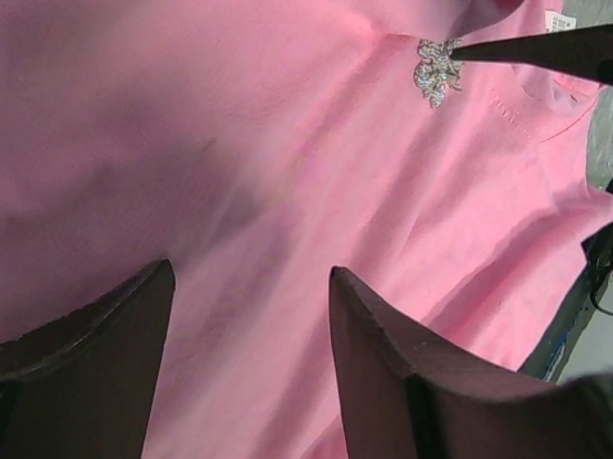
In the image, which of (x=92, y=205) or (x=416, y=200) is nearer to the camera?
(x=92, y=205)

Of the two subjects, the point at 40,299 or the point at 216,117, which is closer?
the point at 40,299

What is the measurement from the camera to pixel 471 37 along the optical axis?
240 mm

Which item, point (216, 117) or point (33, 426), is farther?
point (216, 117)

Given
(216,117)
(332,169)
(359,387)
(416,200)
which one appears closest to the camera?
(359,387)

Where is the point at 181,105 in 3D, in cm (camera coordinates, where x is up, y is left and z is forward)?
(3.5, 3.5, 13.7)

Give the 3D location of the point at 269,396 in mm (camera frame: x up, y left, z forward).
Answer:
(-67, 15, 203)

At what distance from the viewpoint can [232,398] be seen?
7.37 inches

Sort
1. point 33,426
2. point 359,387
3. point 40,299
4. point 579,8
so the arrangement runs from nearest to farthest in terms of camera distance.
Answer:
point 33,426 < point 359,387 < point 40,299 < point 579,8

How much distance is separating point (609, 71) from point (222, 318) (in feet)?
0.474

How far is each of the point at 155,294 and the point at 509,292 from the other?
24.8 cm

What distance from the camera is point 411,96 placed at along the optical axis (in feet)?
0.716

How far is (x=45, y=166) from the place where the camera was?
0.114 m

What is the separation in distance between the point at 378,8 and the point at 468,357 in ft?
0.437

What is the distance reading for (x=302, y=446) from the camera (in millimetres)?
228

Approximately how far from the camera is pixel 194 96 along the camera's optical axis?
0.457 feet

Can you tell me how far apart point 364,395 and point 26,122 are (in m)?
0.093

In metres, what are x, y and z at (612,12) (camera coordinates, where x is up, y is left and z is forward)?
(0.160, -0.225, 0.380)

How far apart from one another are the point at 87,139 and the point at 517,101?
0.234 m

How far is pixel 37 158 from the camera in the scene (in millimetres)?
112

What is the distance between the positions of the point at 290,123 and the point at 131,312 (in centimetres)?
8.9

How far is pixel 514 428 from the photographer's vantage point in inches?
1.82

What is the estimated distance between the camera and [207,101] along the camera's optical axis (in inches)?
5.63
